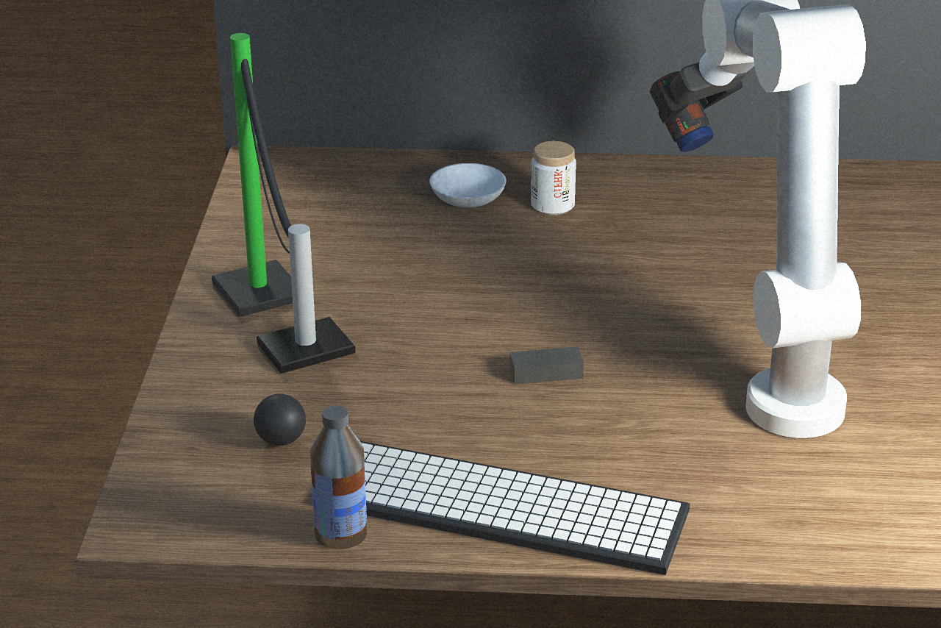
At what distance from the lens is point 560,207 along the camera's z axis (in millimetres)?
2912

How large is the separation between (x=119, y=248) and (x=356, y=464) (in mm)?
2224

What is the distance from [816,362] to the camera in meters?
2.377

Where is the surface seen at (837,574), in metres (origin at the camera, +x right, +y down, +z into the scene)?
(0.428, 0.304, 2.175)

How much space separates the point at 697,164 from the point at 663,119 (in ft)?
1.107

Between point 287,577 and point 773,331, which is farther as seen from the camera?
point 773,331

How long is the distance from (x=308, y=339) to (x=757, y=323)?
2.024 feet

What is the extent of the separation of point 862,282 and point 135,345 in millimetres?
1734

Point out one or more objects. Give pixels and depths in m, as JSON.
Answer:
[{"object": "block", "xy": [546, 365], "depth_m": 2.510}, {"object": "bowl", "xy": [467, 184], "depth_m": 2.999}]

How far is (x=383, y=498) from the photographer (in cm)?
227.4

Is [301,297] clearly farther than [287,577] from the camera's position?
Yes

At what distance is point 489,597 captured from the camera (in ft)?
10.546

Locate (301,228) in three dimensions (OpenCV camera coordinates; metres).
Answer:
(-0.227, -0.115, 2.497)

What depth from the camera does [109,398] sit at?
12.273 feet

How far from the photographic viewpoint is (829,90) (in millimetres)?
2251

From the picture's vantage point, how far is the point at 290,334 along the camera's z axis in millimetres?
2600

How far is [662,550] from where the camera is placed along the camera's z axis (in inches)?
86.10

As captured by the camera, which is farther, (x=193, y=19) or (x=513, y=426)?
(x=193, y=19)
